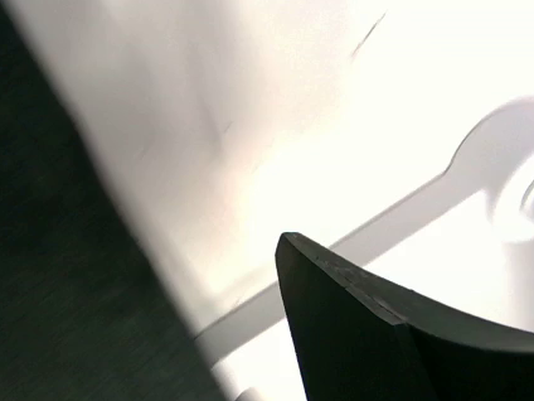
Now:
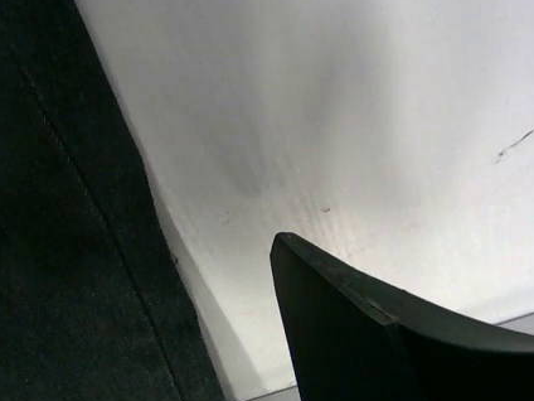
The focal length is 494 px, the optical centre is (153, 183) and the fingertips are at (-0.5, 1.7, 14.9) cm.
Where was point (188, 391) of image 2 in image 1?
[161, 334]
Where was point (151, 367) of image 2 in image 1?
[122, 318]
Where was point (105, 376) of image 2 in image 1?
[83, 335]
